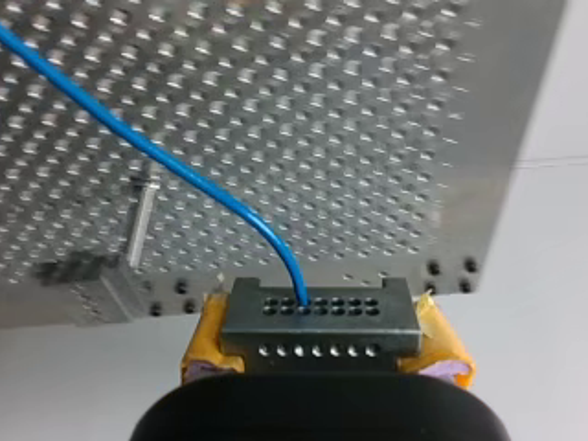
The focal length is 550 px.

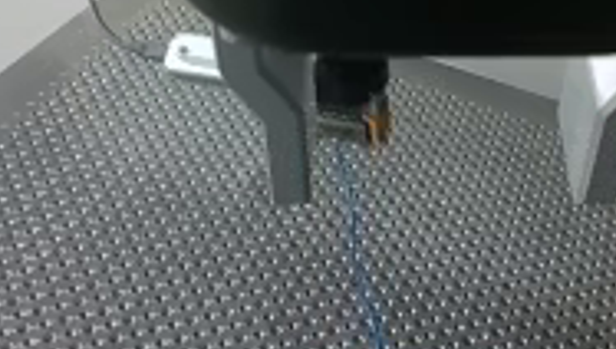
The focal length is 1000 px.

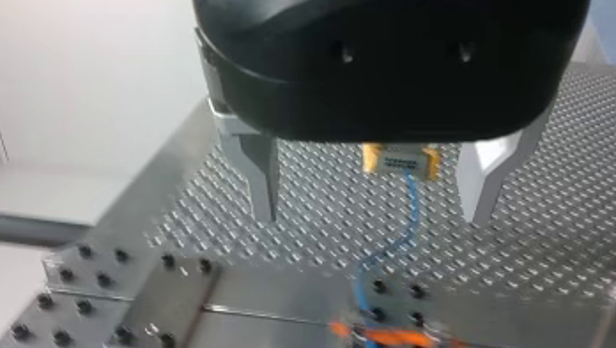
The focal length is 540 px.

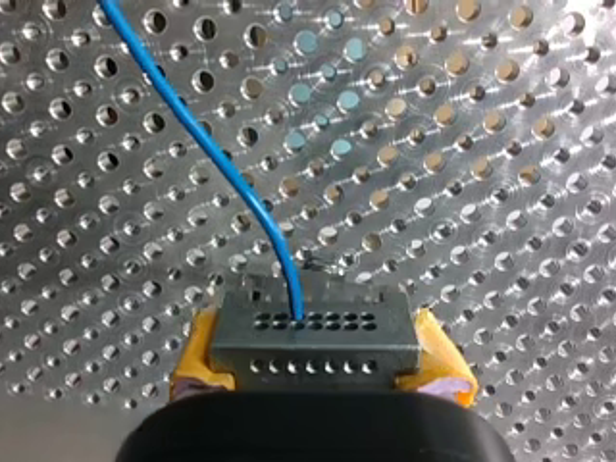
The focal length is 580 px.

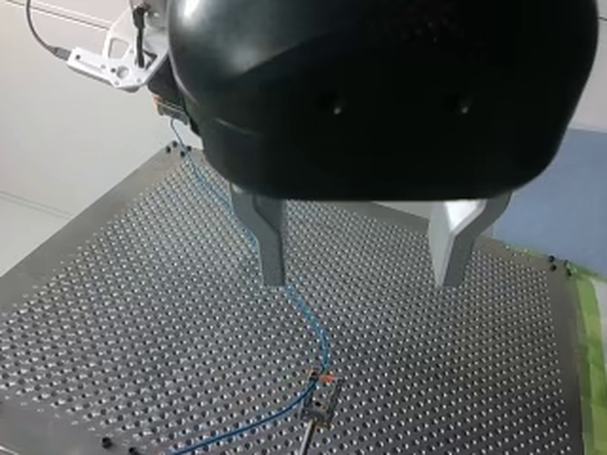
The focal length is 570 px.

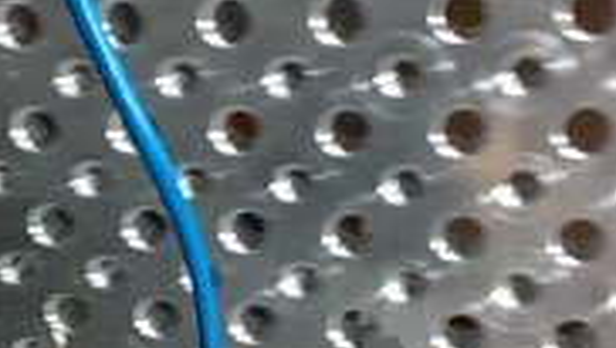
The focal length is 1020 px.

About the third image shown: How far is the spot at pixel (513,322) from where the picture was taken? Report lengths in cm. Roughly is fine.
40

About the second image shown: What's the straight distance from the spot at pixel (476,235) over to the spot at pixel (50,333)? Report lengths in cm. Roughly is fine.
38

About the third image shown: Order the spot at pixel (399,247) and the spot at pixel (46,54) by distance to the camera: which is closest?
spot at pixel (399,247)

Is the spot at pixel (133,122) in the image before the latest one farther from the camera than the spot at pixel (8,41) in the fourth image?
yes

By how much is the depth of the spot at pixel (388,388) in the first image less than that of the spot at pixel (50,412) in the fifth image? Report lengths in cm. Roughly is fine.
54

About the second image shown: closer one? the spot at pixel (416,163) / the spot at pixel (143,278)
spot at pixel (143,278)

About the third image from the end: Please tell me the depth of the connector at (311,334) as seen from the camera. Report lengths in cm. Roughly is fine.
12

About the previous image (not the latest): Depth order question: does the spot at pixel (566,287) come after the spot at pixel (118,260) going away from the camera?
yes

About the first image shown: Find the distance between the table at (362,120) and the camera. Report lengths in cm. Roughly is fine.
34

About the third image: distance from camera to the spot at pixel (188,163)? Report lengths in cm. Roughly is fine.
59

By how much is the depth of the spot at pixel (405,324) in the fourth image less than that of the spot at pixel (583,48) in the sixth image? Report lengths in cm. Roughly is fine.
5

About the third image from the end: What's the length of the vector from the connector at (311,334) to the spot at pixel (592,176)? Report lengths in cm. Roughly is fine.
18

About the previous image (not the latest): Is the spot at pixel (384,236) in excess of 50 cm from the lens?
yes

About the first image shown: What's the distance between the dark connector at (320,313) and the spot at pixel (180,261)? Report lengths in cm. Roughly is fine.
34

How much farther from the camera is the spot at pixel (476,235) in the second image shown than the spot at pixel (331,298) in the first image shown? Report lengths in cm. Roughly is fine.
77

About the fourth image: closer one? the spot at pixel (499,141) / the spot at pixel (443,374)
spot at pixel (443,374)

